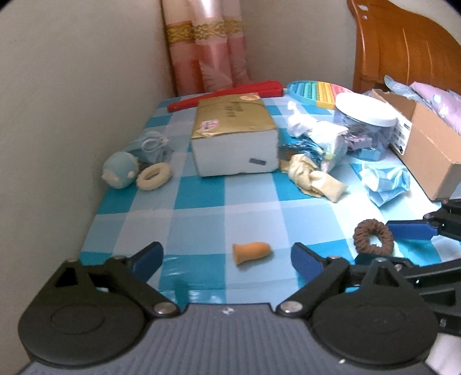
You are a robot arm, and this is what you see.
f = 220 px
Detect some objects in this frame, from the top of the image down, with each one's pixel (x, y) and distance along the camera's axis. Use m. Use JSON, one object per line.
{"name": "rainbow pop-it toy", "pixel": [323, 95], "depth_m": 0.459}
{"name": "clear plastic jar", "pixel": [370, 122], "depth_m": 0.229}
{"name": "white crumpled plastic bag", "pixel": [327, 135], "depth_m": 0.264}
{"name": "blue plastic wrapper", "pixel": [305, 146], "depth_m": 0.249}
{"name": "light blue ball", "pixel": [121, 169], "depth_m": 0.247}
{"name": "beige hair tie", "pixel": [154, 176], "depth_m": 0.276}
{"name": "blue plastic wrapper", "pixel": [382, 185], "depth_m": 0.184}
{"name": "orange earplug", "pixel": [241, 253], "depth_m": 0.169}

